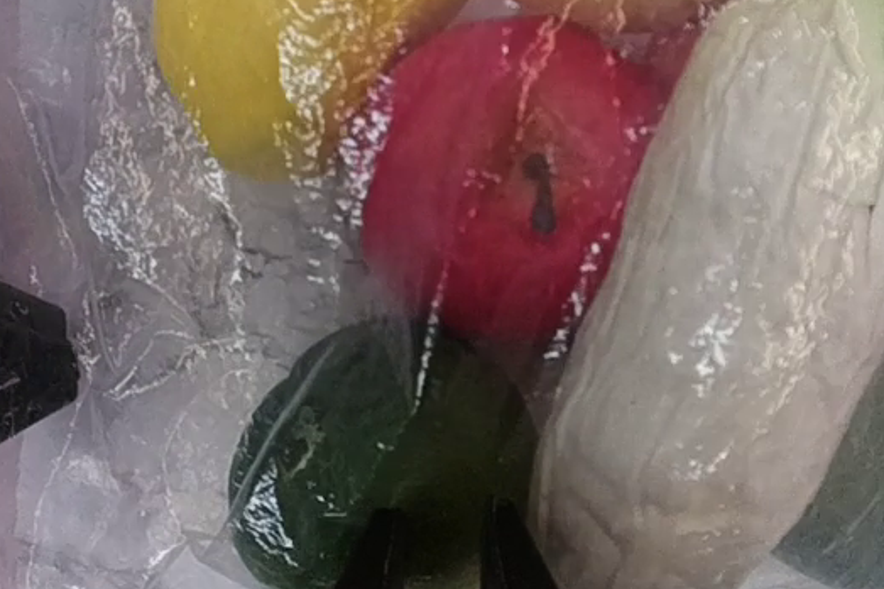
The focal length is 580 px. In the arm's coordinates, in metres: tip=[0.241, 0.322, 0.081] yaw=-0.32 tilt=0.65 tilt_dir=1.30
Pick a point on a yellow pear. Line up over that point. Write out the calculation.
Yellow pear: pixel (281, 19)
Going straight down, the gripper lands at: (441, 525)
Error right in the image ≈ -0.033 m
Error up in the image ≈ 0.101 m
Image right, in the arm's axes = (cos(yaw), sin(yaw)) = (cos(-0.32), sin(-0.32)) = (0.949, -0.315)
Image up, in the arm's axes = (-sin(yaw), cos(yaw)) = (0.315, 0.949)
Move = error right × image right + error up × image up = -0.033 × (0.949, -0.315) + 0.101 × (0.315, 0.949) = (0.000, 0.106) m
Goal = tip + move = (0.241, 0.322) + (0.000, 0.106) = (0.241, 0.428) m
Length of the move = √(0.000² + 0.106²) = 0.106 m
Already lined up (within 0.02 m)? 0.106 ≥ 0.02, so no
